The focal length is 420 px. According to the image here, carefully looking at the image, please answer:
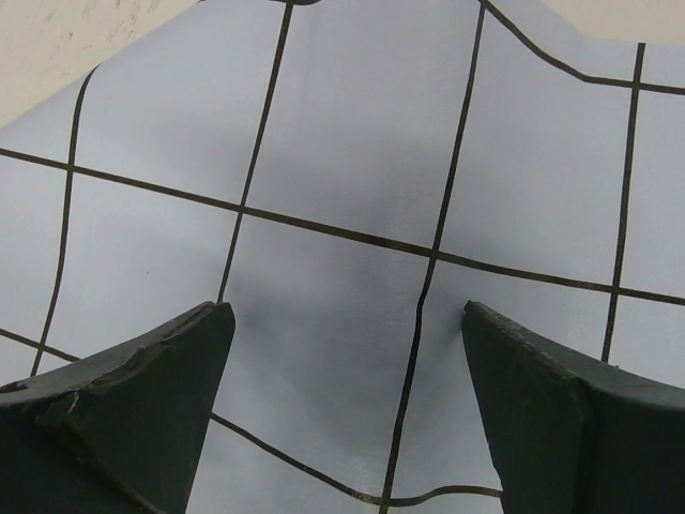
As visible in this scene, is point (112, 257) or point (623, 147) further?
point (112, 257)

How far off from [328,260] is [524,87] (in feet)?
0.364

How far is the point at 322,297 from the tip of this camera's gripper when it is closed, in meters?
0.030

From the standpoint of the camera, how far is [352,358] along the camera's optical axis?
174 millimetres

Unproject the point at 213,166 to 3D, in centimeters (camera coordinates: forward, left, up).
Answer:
(19.1, 5.9, 4.3)

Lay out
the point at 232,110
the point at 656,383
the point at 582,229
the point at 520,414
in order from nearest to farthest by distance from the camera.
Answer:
the point at 656,383, the point at 520,414, the point at 582,229, the point at 232,110

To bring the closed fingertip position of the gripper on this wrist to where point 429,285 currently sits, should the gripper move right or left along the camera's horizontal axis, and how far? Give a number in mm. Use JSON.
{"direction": "right", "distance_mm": 36}

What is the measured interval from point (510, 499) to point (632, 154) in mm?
142

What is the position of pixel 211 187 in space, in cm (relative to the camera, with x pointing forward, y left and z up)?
(19.0, 6.0, 3.3)

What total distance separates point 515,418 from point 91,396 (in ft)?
0.303

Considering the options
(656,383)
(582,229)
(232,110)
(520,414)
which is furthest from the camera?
(232,110)

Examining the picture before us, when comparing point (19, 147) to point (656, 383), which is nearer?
point (656, 383)

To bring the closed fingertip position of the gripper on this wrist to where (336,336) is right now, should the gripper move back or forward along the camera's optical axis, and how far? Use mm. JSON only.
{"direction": "forward", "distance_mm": 26}

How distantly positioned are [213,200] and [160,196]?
0.027 meters

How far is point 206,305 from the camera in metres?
0.136

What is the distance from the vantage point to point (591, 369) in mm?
86

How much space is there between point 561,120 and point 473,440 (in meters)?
0.135

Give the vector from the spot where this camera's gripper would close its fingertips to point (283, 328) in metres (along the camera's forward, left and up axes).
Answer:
(0.030, 0.026, -0.011)

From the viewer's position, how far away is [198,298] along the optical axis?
18.5 cm

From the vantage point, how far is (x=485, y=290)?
0.557ft

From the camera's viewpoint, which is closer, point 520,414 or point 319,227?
point 520,414

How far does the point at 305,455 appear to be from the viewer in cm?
17.2

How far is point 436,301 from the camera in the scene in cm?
17.2

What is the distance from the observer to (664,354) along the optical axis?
159 mm

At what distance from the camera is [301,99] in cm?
18.8

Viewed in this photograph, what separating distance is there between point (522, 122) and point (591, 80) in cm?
3.3

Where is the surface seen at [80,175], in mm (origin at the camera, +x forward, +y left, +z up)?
(199, 126, 41)
